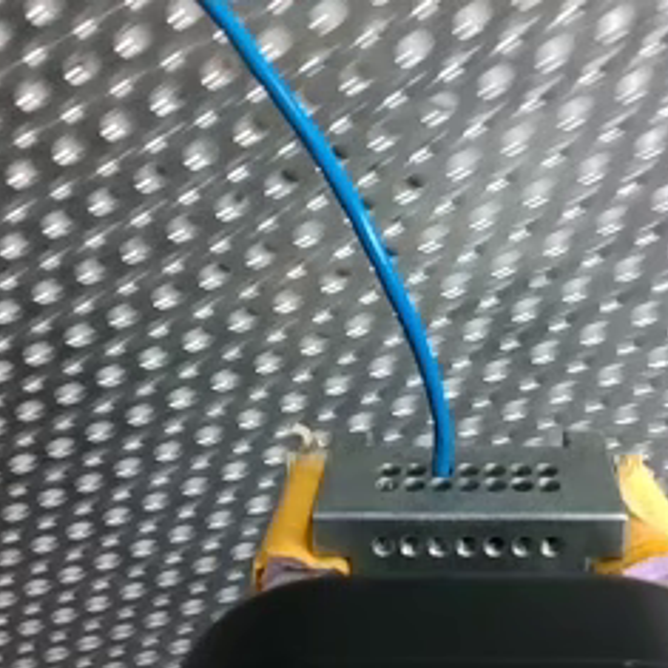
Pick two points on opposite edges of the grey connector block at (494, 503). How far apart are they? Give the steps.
Actual size ≈ 3.9 cm
Edges: (316, 503), (621, 503)
Apparent size = 621 - 316 = 305 px
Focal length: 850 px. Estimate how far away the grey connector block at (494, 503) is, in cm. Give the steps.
Distance = focal length × actual size / apparent size = 850 × 3.9 / 305 = 10.9 cm
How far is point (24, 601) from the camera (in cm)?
40.5
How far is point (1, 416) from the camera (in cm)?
35.2
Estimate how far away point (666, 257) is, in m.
0.307
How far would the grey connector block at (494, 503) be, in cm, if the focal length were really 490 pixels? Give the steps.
Distance = focal length × actual size / apparent size = 490 × 3.9 / 305 = 6.3 cm
